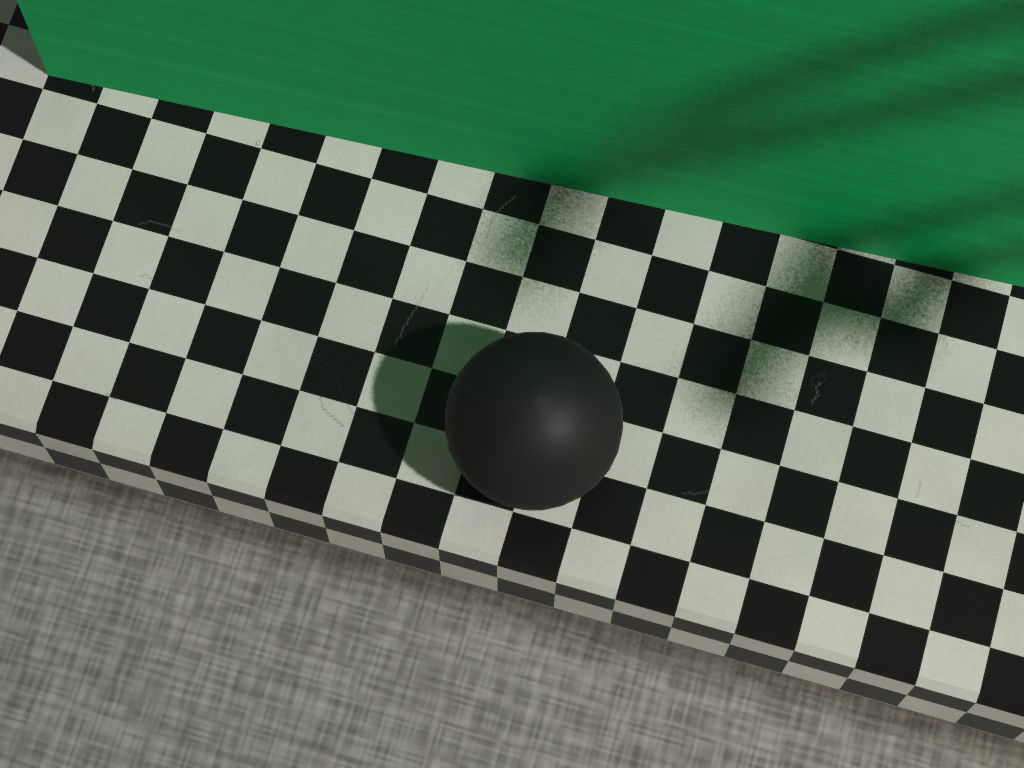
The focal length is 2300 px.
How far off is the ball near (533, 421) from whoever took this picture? It's about 19.7 inches away.
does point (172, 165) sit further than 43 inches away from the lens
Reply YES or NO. NO
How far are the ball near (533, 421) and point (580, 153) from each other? Roughly 2.9 inches in a straight line.
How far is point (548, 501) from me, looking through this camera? Depth: 20.2 inches.
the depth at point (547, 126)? Its depth is about 20.9 inches.
